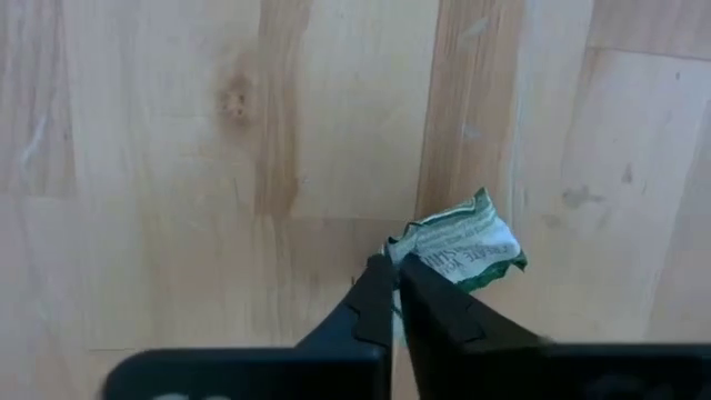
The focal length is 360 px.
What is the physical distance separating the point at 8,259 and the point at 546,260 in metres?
0.155

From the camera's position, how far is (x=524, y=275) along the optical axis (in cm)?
11.6

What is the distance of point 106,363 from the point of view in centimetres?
10.3

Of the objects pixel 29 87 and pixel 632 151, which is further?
pixel 632 151

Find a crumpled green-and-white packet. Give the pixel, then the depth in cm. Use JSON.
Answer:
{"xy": [461, 247], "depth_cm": 10.3}

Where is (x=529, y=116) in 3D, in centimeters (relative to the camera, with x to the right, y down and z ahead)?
(5.0, -2.6, 10.5)

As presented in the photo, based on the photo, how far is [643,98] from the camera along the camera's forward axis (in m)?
0.109

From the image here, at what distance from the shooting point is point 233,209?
0.099 metres

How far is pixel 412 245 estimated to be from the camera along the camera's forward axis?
0.104 metres

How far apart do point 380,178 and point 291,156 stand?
0.026m

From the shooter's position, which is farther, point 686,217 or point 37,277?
point 686,217

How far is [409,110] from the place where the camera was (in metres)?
0.099

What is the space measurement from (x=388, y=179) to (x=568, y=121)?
0.057 m

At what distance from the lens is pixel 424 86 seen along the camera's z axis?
0.323ft

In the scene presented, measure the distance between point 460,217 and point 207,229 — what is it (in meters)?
0.071

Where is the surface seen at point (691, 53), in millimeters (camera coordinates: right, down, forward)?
(100, -45, 107)

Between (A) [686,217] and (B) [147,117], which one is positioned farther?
(A) [686,217]

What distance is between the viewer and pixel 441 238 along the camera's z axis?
0.338ft
